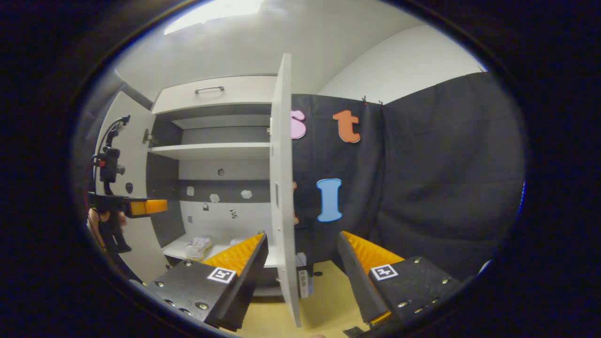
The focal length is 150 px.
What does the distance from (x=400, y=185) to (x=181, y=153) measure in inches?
43.59

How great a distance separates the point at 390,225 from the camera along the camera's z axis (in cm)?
75.3

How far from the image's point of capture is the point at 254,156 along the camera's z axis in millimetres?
646

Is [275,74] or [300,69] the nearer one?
[275,74]

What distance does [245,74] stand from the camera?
1.491ft

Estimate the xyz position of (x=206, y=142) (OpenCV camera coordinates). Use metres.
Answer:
(-0.497, -0.184, 0.666)

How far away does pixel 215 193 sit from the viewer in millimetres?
658

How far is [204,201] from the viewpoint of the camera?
63.7 centimetres

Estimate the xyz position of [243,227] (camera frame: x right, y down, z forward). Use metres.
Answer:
(-0.291, 0.312, 0.673)

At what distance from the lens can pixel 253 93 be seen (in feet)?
1.496

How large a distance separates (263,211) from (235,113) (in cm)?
52.7

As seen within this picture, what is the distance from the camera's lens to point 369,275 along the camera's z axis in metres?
0.066

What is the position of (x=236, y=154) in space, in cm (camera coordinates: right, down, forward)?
(-27.3, -8.6, 58.8)

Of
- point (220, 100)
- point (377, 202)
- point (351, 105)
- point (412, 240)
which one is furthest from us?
point (351, 105)

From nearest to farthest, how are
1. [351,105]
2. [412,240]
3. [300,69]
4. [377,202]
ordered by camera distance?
1. [412,240]
2. [377,202]
3. [351,105]
4. [300,69]

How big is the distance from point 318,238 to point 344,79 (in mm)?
2062

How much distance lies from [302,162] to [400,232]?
2.578 ft

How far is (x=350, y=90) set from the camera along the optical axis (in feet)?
4.839

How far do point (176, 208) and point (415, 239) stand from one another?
1.257m

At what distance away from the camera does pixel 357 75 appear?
134.2cm

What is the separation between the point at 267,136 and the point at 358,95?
4.001ft

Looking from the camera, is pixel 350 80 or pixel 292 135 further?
pixel 350 80

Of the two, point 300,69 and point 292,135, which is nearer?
point 292,135
